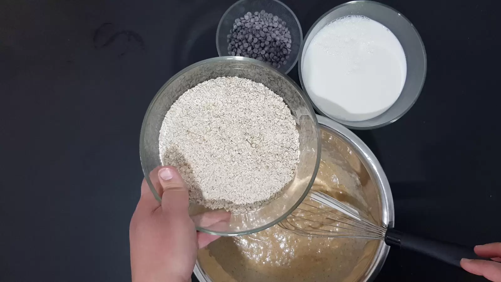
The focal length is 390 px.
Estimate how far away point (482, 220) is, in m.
0.457
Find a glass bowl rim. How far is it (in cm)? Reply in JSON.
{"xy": [268, 67], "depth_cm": 38.6}
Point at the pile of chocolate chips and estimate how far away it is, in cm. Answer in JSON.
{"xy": [260, 38], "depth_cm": 45.0}
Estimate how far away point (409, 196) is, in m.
0.455
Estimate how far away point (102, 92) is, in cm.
47.2
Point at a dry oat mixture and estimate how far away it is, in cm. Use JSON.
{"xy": [231, 143], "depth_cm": 38.6}
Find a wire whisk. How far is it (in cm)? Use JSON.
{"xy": [358, 225], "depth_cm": 40.5}
